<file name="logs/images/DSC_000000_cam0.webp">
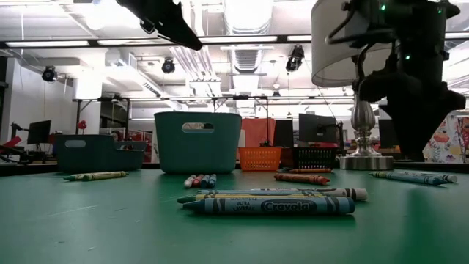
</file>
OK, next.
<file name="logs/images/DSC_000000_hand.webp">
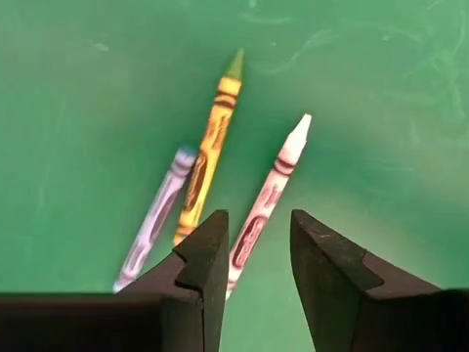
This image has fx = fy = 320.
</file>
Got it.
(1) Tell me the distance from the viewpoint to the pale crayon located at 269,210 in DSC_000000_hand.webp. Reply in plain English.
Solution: The pale crayon located at 269,210 in DSC_000000_hand.webp sits about 142mm away.
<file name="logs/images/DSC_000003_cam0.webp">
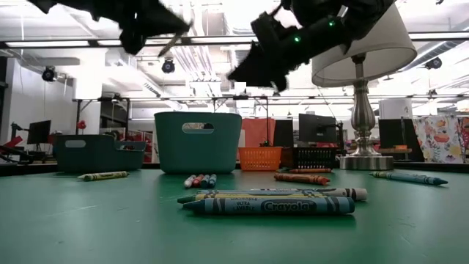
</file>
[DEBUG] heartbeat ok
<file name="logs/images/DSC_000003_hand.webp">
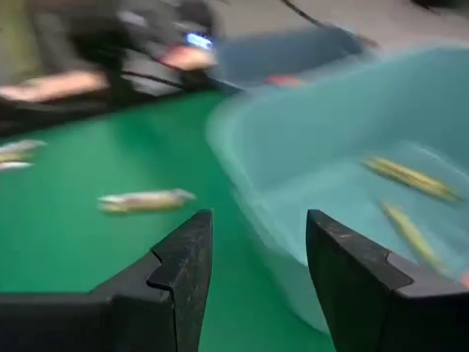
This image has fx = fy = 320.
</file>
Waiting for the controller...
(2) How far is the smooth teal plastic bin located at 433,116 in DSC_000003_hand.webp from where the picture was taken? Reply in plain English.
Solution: The smooth teal plastic bin located at 433,116 in DSC_000003_hand.webp sits about 347mm away.
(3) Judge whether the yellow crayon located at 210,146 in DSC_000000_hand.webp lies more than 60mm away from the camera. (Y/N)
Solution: Y
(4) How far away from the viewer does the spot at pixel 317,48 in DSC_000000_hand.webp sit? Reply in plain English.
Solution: Estimated at 130mm.
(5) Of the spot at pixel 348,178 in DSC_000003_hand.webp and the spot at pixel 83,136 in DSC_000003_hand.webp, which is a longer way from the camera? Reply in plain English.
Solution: The farther one is the spot at pixel 83,136 in DSC_000003_hand.webp.
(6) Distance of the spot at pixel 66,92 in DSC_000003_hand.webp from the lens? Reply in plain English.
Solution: The spot at pixel 66,92 in DSC_000003_hand.webp sits about 529mm away.
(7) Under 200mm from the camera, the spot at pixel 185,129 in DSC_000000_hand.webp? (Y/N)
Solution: Y
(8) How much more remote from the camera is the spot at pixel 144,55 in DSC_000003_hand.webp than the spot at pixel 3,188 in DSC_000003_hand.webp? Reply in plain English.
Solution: 82mm.
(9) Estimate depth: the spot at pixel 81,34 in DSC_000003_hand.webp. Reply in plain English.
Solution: The camera is 410mm from the spot at pixel 81,34 in DSC_000003_hand.webp.
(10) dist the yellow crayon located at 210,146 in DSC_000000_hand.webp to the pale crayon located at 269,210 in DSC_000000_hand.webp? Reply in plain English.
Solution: 38mm or so.
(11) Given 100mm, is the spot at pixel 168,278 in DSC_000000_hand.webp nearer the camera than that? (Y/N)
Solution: Y
